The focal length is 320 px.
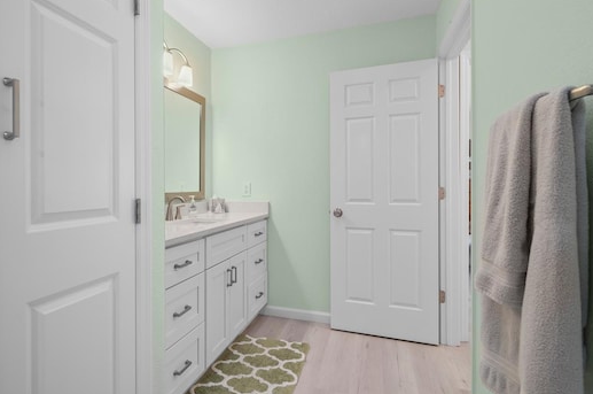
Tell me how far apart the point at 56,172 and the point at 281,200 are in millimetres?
2021

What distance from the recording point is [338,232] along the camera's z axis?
2.57 m

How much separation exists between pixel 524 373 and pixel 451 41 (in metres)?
1.98

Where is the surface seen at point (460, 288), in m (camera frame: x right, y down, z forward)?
(1.13, 0.63, 2.38)

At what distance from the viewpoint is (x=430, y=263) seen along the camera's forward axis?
93.9 inches

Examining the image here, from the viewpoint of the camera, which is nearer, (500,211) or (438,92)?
(500,211)

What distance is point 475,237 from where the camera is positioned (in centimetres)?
155

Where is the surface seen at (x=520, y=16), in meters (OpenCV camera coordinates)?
(0.73, -0.59, 1.09)

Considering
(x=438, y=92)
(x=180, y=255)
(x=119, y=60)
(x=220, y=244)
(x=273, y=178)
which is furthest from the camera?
(x=273, y=178)

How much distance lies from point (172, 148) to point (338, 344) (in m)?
1.88

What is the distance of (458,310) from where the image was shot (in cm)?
241

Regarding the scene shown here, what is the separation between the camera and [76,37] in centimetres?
90

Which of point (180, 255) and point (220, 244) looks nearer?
point (180, 255)

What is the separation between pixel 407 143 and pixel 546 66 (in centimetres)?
145

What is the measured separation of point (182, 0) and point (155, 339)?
2078mm

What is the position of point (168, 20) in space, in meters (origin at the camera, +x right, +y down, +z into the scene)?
(-0.96, -1.31, 2.24)

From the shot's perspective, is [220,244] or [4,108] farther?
[220,244]

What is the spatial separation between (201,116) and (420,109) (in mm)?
1756

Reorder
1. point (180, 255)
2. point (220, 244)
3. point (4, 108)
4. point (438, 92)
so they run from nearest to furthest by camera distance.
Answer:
point (4, 108) → point (180, 255) → point (220, 244) → point (438, 92)

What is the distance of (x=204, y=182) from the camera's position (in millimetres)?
2802

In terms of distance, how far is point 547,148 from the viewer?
689mm

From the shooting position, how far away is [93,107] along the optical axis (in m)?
0.97

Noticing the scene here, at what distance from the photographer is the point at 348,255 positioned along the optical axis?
8.41ft
